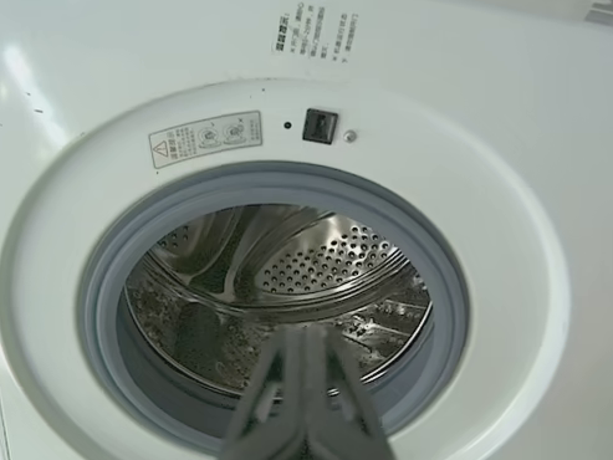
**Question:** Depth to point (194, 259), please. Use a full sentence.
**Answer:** From the viewpoint of this photo, point (194, 259) is 93.7 centimeters away.

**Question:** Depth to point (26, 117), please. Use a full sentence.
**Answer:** From the viewpoint of this photo, point (26, 117) is 41.4 centimeters away.

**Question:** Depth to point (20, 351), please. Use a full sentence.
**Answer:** From the viewpoint of this photo, point (20, 351) is 53.3 centimeters away.

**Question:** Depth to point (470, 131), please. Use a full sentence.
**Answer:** From the viewpoint of this photo, point (470, 131) is 42.3 centimeters away.

